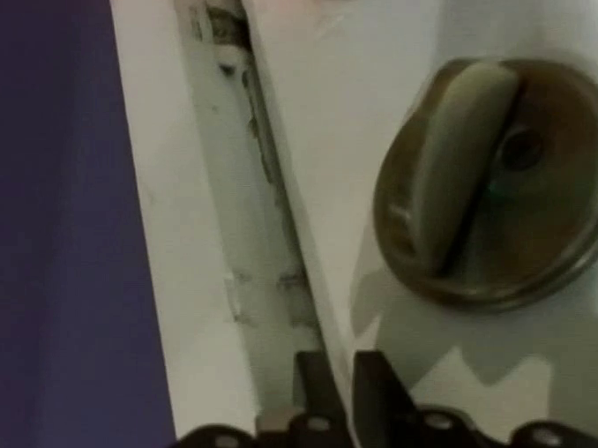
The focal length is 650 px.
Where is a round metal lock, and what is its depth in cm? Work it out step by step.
Pixel: (557, 210)
Edge pixels: (450, 305), (562, 62)
Size in the image = √((562 − 450)² + (305 − 62)²) = 268 px
True size ≈ 6.1 cm
Distance = focal length × true size / size in the image = 650 × 6.1 / 268 = 14.8 cm
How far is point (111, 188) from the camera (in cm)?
30.0
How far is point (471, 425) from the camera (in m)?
0.127
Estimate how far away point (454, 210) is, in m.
0.158
